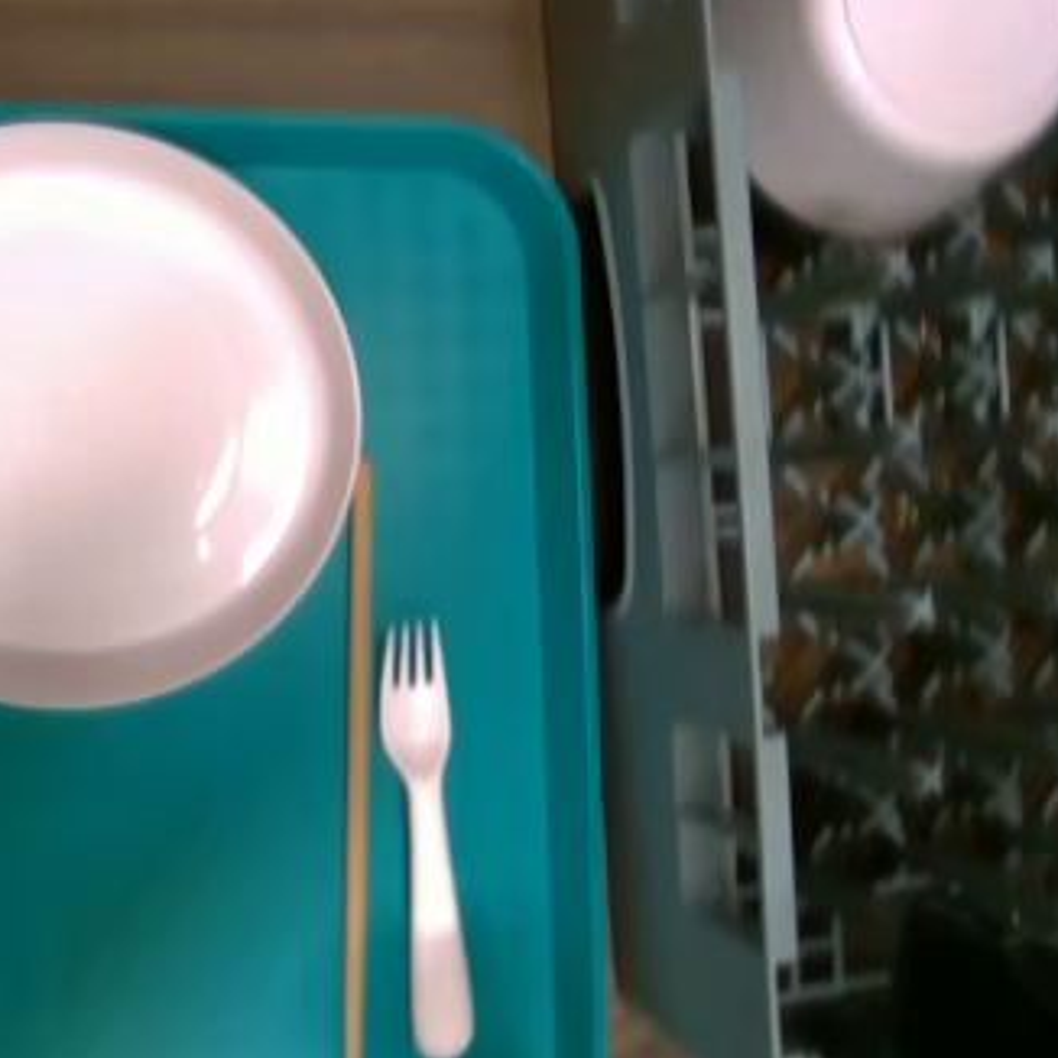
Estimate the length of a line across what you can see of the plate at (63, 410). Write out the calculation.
Physical span ≈ 18.4 cm
Edges: (58, 124), (58, 705)
Span in the image = 705 − 124 = 581 px
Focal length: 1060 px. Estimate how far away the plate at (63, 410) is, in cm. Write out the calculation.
Depth = focal length × physical span ÷ span in the image = 1060 × 18.4 ÷ 581 = 33.6 cm
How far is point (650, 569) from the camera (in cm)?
35.1
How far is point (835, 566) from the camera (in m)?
0.405
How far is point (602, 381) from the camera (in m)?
0.374
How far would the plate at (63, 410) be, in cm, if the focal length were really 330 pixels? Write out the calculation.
Depth = focal length × physical span ÷ span in the image = 330 × 18.4 ÷ 581 = 10.5 cm
